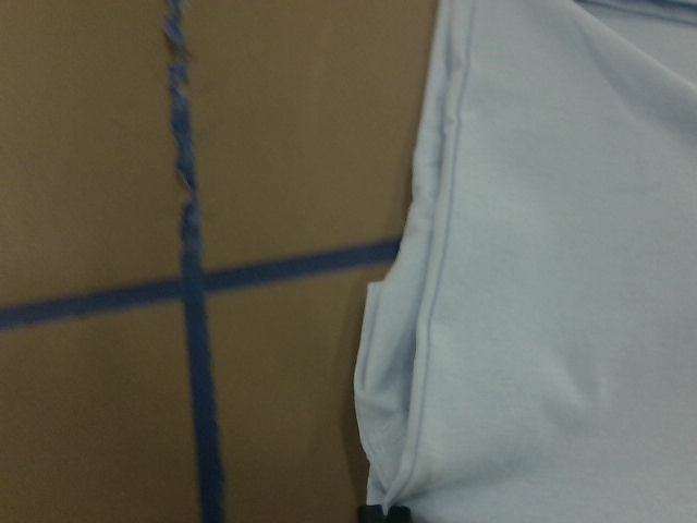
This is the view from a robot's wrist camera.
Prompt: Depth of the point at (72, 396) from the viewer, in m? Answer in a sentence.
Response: The range from the camera to the point at (72, 396) is 0.21 metres.

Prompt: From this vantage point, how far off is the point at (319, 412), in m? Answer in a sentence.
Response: In camera coordinates, the point at (319, 412) has a depth of 0.20 metres.

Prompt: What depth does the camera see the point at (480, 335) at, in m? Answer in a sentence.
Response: From where the picture was taken, the point at (480, 335) is about 0.21 metres away.

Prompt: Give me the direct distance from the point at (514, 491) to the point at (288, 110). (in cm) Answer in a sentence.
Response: The actual distance between the point at (514, 491) and the point at (288, 110) is close to 20 centimetres.

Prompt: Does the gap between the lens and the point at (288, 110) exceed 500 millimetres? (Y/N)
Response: N

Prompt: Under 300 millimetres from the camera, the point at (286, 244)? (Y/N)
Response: Y

